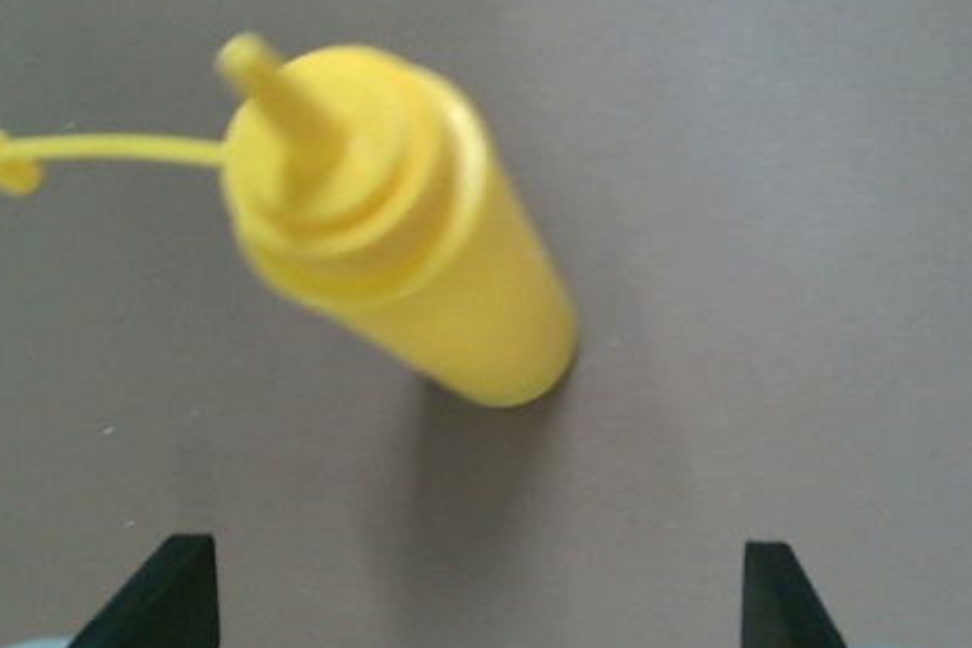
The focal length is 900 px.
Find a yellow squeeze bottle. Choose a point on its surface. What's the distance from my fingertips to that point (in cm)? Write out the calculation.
Where the fingertips would meet: at (488, 560), depth ≈ 16.4 cm
Yellow squeeze bottle: at (369, 197), depth ≈ 14.4 cm
Ahead = object depth − fingertip depth = 14.4 − 16.4 = -2.0 cm
Right of the fingertips ≈ -1.8 cm
Down from the fingertips ≈ -6.6 cm
Total distance = √(ahead² + right² + down²) = √((-2.0)² + (-1.8)² + (-6.6)²) = 7.1 cm
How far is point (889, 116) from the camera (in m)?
0.288
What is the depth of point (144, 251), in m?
0.320
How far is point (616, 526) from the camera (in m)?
0.263
